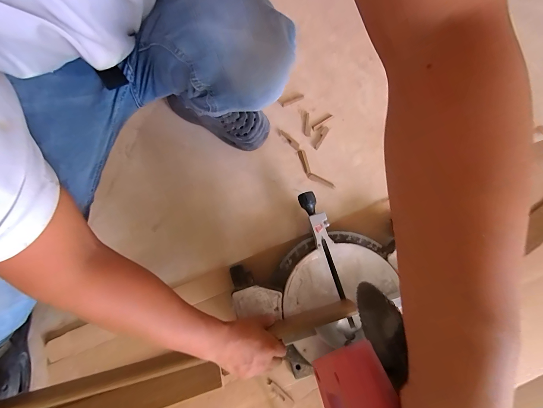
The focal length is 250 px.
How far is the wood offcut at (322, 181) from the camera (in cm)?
66.7
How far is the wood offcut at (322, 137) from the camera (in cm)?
68.7
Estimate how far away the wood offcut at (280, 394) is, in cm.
56.5
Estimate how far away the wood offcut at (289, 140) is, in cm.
68.9
